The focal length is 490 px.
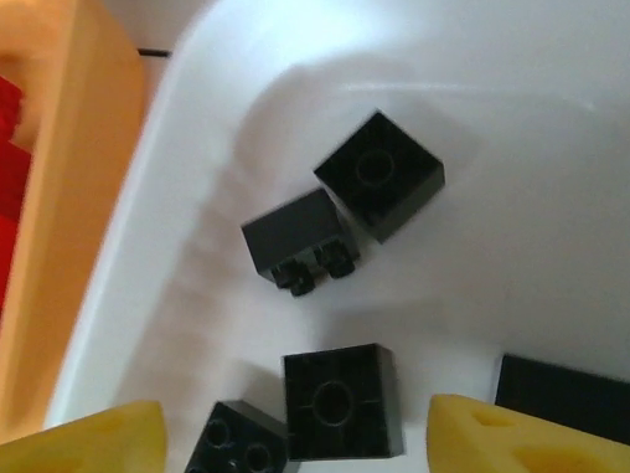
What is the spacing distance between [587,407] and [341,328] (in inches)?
3.15

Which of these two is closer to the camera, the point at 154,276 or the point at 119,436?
the point at 119,436

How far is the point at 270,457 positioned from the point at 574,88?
15.9 cm

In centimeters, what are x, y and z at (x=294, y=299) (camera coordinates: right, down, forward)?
(-0.8, 2.4, 18.7)

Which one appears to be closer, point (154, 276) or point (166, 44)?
point (154, 276)

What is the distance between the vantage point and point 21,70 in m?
0.26

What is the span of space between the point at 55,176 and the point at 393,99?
12.9cm

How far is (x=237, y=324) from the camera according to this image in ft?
0.62

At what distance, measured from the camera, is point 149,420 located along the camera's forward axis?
0.268 feet

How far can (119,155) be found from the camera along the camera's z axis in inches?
8.09

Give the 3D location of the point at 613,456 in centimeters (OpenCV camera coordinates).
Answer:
(4.0, 3.0, 6.8)

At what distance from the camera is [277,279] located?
16.9 cm

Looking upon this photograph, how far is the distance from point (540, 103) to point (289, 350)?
4.99 inches

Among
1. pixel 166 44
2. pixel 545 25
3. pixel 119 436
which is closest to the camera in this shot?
pixel 119 436

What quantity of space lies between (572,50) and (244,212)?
12.5cm

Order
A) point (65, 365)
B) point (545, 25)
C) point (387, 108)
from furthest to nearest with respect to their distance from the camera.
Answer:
point (387, 108) > point (545, 25) > point (65, 365)

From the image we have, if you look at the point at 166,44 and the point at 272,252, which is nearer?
the point at 272,252

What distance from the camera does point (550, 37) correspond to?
160mm

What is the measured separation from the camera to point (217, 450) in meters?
0.16

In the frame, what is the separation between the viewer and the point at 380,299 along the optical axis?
0.18m

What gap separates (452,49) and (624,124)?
0.06 metres

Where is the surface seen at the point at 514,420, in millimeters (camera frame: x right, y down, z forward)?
(31, 29, 79)

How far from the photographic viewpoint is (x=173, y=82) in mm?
153
